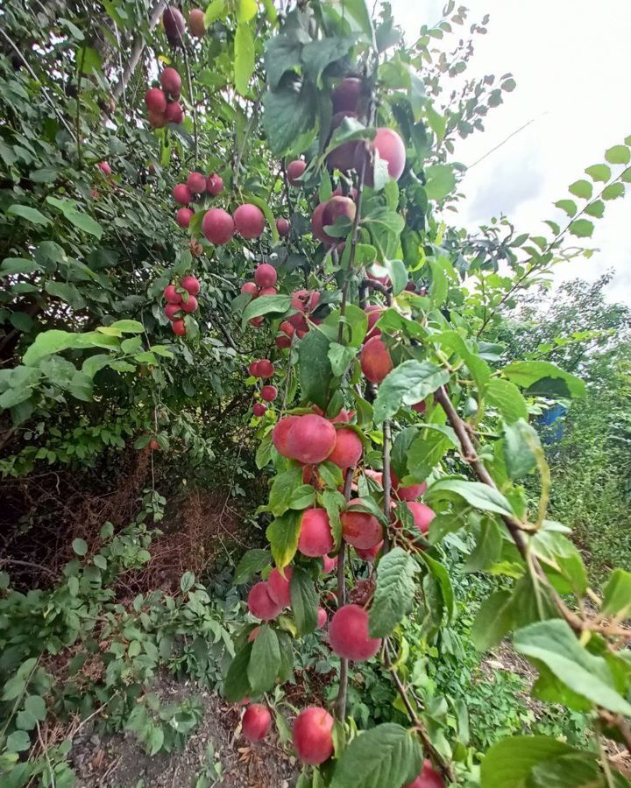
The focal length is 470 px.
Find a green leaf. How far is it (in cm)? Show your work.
Pixel: (393, 592)
Edges: (380, 636), (403, 550)
Apparent size = √((403 − 380)² + (636 − 550)²) = 89 px
True size ≈ 5.0 cm
Distance from the camera = focal length × true size ÷ apparent size = 470 × 5.0 ÷ 89 = 26.4 cm
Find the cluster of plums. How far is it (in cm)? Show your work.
Pixel: (180, 302)
Edges: (173, 333), (187, 276)
Apparent size = √((187 − 173)² + (333 − 276)²) = 59 px
True size ≈ 8.9 cm
Distance from the camera = focal length × true size ÷ apparent size = 470 × 8.9 ÷ 59 = 70.9 cm
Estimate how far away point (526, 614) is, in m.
0.212
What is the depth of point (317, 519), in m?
0.320
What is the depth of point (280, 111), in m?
0.307
